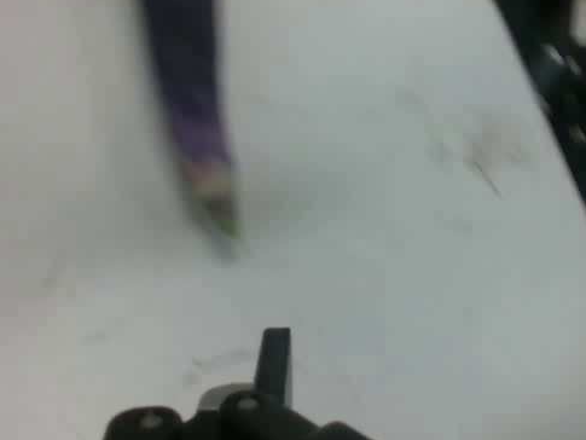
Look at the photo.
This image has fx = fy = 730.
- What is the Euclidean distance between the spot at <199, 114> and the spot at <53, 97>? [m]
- 0.073 metres
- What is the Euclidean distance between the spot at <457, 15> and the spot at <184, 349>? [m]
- 0.214 metres
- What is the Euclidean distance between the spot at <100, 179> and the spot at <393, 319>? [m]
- 0.160 metres
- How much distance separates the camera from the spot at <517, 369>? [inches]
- 14.0 inches
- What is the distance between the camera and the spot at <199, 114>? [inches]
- 14.1 inches
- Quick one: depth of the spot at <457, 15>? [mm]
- 361 millimetres
